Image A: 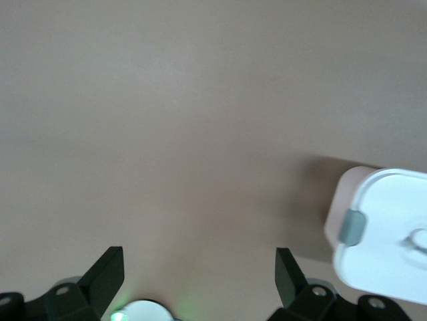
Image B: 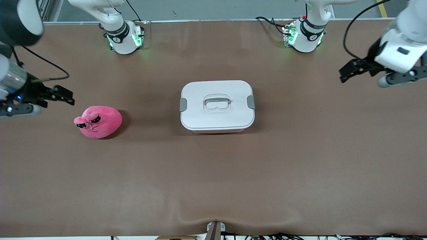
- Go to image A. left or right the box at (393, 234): right
